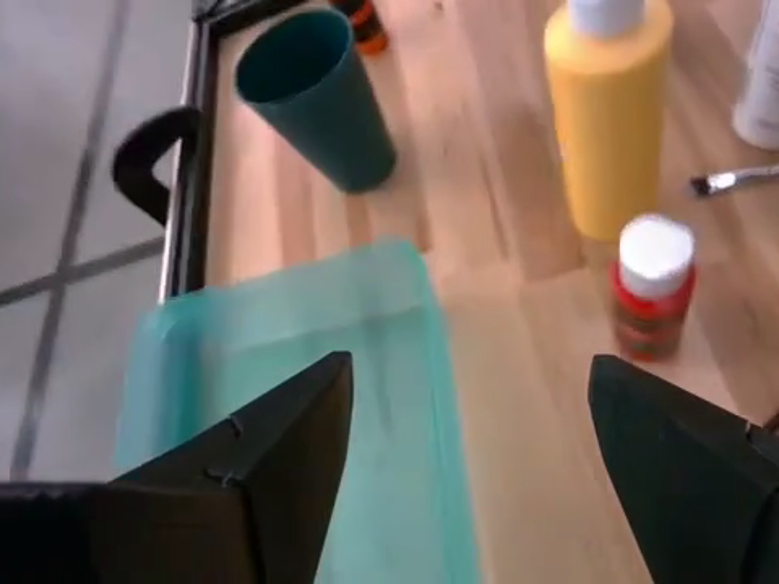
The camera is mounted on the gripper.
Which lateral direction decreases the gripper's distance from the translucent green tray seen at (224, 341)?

left

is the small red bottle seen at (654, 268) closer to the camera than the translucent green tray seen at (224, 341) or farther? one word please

closer

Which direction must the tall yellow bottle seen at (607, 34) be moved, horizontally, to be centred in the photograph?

left

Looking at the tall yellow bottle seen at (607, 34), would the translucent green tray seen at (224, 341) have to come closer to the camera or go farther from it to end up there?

closer

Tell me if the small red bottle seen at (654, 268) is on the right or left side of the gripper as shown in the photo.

right

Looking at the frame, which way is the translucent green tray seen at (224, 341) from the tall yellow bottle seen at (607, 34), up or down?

down

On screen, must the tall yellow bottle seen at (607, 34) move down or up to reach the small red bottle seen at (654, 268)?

down

